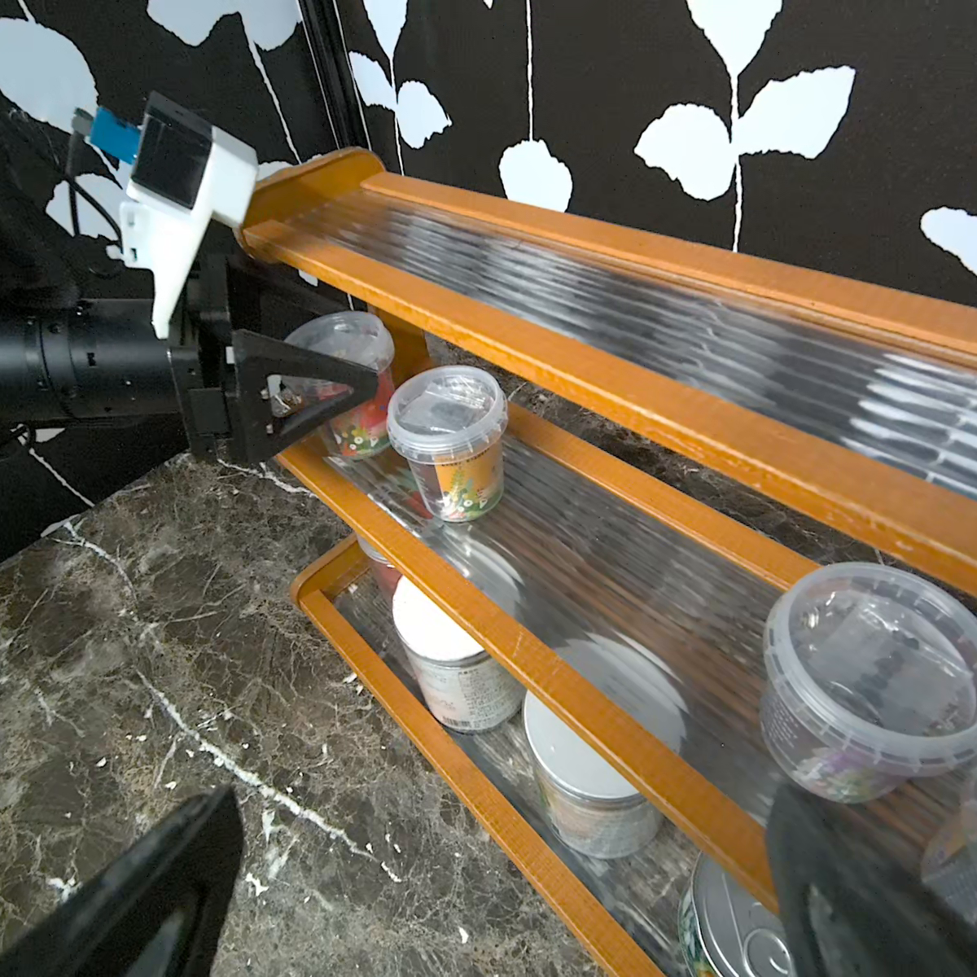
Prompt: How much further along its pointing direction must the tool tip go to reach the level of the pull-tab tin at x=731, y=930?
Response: Roughly 8.2 centimeters

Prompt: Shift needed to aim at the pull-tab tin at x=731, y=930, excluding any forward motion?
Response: 10.8 centimeters right, 19.1 centimeters down

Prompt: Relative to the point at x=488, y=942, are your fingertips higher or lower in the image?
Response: Higher

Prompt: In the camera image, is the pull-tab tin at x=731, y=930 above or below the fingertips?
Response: Below

